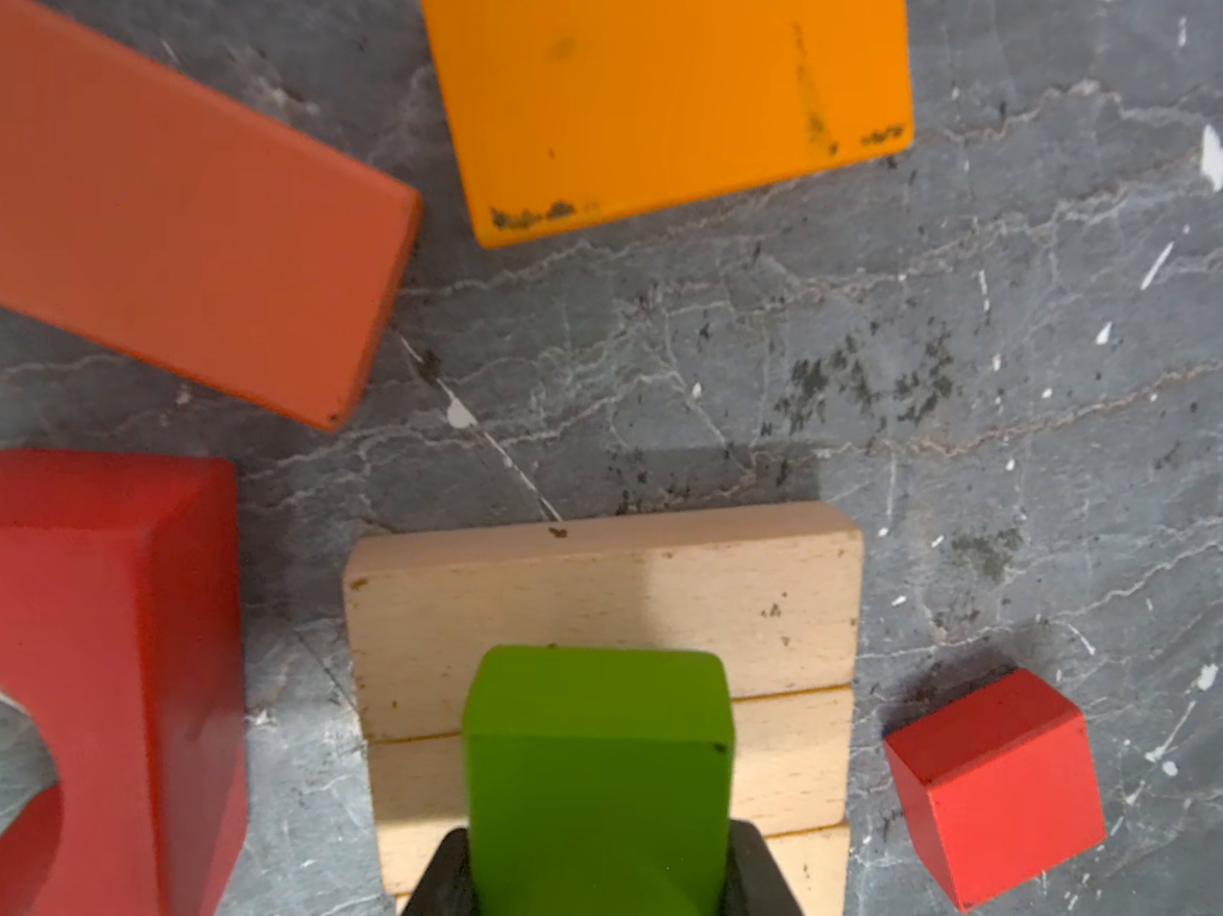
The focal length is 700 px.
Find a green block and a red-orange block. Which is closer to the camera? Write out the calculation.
Green block: pixel (598, 736), depth ≈ 7.5 cm
Red-orange block: pixel (995, 771), depth ≈ 12.0 cm
Depths: 7.5 < 12.0
Closer: green block
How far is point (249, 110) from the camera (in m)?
0.077
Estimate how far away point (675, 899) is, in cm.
8.1
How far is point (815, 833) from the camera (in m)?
0.118
